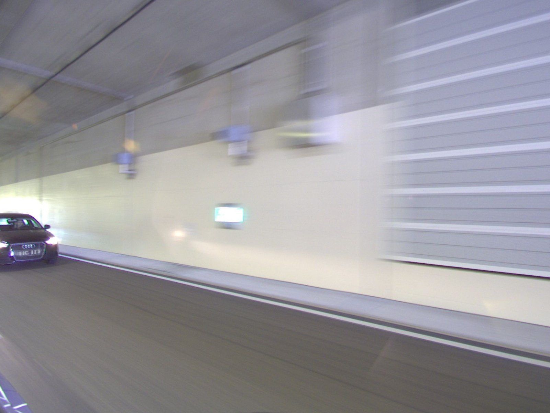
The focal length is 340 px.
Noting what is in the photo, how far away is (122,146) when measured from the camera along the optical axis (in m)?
11.0

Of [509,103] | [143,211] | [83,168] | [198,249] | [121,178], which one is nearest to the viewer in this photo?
[509,103]

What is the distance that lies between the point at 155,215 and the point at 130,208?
146cm

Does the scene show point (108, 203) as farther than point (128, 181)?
Yes

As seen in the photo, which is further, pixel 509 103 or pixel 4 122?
pixel 4 122

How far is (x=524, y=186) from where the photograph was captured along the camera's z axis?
4326 mm

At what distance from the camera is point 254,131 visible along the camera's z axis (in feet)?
23.8

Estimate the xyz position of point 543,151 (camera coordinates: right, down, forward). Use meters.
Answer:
(3.20, -0.64, 4.20)

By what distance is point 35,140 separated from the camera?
16861mm

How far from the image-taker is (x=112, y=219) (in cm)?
1145

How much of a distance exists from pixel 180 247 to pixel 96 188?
218 inches

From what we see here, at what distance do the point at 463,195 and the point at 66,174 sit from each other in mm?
14781

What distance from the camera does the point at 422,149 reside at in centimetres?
509

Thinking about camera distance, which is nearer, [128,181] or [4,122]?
[128,181]

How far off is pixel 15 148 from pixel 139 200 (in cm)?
1412

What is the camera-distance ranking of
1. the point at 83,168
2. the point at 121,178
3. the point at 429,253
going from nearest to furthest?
1. the point at 429,253
2. the point at 121,178
3. the point at 83,168

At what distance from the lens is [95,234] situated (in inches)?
486

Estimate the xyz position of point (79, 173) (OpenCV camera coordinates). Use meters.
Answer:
(-7.71, -1.24, 13.25)

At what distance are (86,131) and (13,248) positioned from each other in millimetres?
5369

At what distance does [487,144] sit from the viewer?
15.1 feet

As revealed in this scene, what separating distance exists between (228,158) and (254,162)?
836 millimetres

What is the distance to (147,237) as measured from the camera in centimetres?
999

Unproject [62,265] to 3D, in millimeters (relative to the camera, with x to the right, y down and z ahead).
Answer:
(-5572, 1486, 8783)
